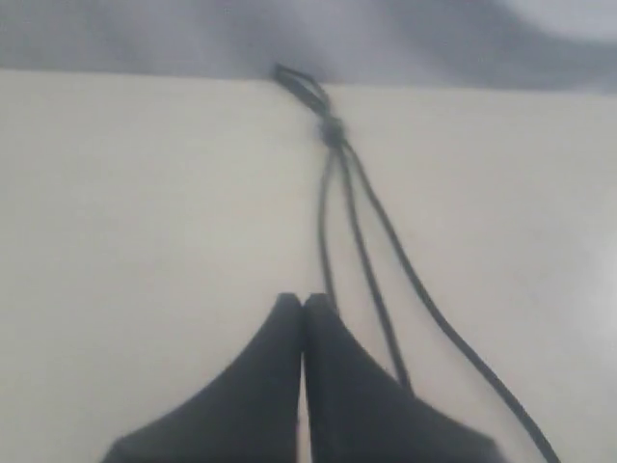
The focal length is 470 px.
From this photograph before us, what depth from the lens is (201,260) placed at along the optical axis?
385 millimetres

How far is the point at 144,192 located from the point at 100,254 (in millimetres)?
80

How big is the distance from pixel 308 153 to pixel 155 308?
25.8 centimetres

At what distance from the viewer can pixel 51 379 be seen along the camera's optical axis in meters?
0.288

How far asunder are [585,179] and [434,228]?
0.281 metres

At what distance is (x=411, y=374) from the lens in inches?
13.61

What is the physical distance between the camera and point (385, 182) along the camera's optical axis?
515mm

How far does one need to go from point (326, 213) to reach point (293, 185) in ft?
0.160

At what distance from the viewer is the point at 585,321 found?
0.434 metres

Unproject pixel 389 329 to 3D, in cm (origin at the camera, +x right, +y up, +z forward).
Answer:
(6.4, -9.2, 36.8)

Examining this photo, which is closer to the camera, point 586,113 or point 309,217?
point 309,217

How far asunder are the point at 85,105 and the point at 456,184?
41.8cm

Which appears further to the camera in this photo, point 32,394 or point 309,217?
point 309,217

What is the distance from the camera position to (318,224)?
1.472ft

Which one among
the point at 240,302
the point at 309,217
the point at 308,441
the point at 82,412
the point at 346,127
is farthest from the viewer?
the point at 346,127

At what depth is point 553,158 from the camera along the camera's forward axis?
2.122 feet

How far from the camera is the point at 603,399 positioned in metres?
0.372

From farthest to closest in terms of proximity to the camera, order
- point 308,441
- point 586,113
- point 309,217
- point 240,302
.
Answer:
point 586,113
point 309,217
point 240,302
point 308,441

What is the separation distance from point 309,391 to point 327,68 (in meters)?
0.607

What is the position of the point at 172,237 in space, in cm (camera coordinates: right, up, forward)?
(-11.2, -2.3, 39.7)

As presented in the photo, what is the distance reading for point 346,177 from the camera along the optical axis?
49.9 cm

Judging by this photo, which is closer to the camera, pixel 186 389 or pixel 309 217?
pixel 186 389

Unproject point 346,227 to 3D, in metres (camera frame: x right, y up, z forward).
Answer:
(0.038, -0.016, 0.453)
